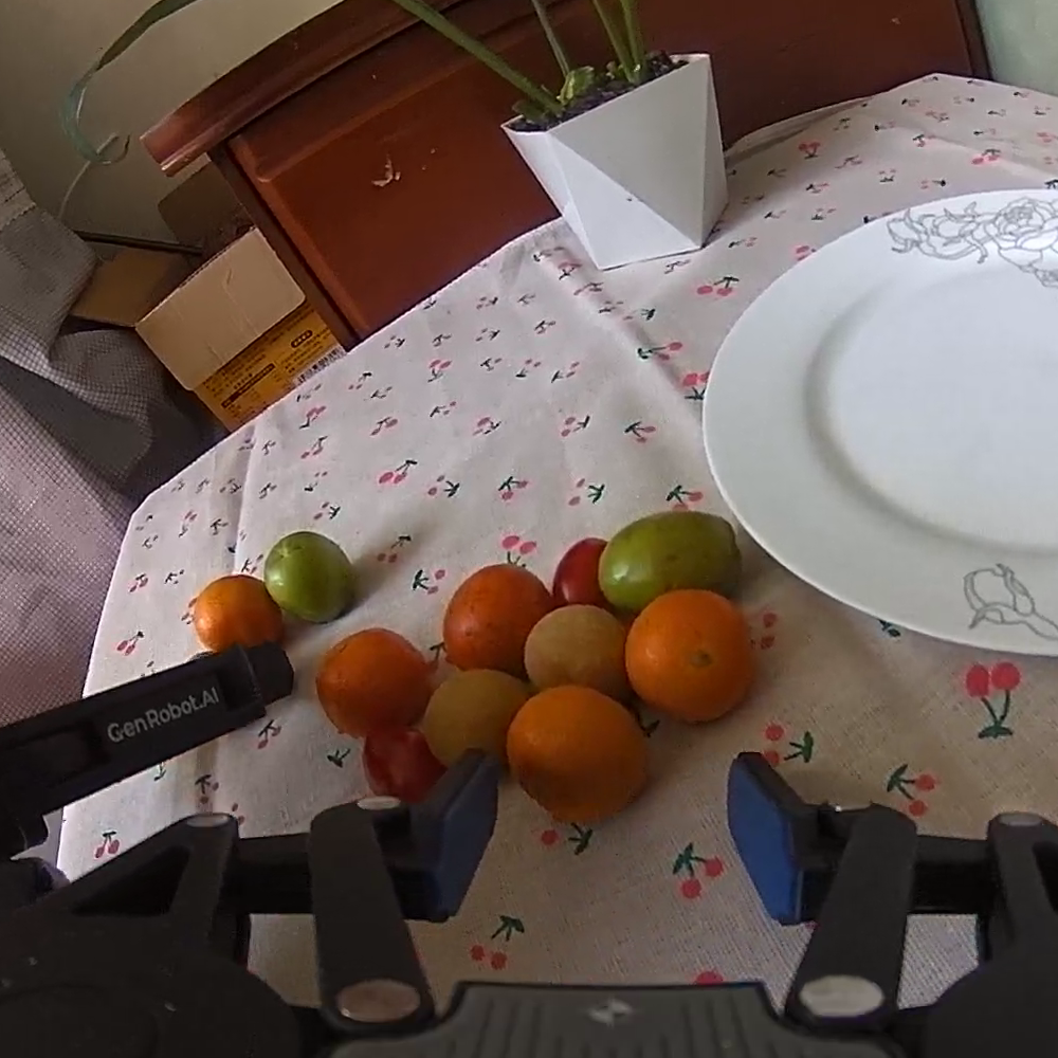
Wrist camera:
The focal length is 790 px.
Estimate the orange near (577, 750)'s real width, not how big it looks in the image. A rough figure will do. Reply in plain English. The orange near (577, 750) measures 3 cm across.
